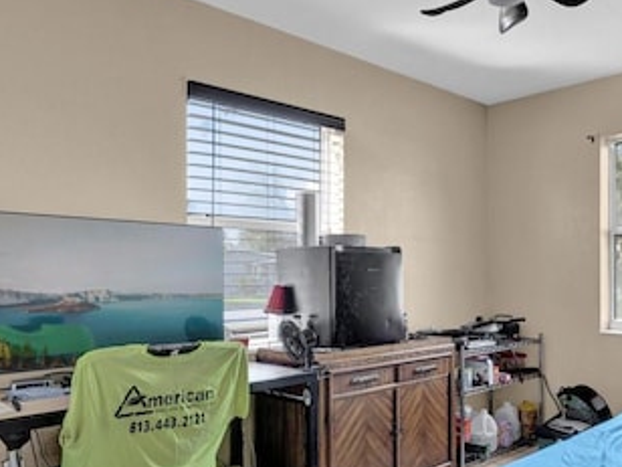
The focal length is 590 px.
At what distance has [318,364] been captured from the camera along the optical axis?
9.48ft

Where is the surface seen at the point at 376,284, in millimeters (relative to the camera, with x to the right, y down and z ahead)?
(389, 293, 3369)

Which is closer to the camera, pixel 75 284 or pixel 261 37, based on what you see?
pixel 75 284

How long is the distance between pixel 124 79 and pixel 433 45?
5.89 ft

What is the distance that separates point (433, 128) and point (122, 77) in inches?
89.1

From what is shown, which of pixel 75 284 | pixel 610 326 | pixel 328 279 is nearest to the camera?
pixel 75 284

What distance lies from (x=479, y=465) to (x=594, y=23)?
9.34ft

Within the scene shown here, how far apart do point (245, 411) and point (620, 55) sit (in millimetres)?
3195

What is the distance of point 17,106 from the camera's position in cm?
276

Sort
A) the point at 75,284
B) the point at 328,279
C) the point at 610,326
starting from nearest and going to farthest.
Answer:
1. the point at 75,284
2. the point at 328,279
3. the point at 610,326

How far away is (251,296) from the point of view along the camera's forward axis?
348cm

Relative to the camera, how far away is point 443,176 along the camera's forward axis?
14.7 ft

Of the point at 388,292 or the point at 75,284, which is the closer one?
the point at 75,284

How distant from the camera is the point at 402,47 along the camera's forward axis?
3.75 metres

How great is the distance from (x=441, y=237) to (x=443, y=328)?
2.27ft

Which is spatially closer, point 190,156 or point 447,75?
point 190,156

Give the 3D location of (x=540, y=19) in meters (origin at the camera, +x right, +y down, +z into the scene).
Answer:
(1.28, -1.19, 3.22)

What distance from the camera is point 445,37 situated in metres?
3.56

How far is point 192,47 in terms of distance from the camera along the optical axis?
327 centimetres

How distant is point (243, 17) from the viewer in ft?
11.3

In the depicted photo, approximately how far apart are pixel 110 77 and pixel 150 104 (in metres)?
0.20

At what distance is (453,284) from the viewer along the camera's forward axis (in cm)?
446

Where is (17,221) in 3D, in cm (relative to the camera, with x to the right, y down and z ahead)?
(-110, -3, 252)
